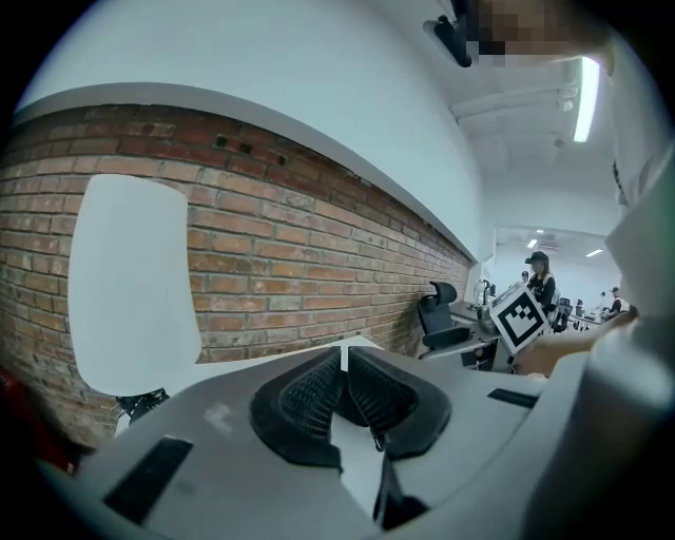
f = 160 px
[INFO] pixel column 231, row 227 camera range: 15.3 inches
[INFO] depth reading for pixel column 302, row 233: 20.6 inches
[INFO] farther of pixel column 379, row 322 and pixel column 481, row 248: Pixel column 481, row 248
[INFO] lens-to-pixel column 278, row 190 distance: 17.8 inches
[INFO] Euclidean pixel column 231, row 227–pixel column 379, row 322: 31.7 inches
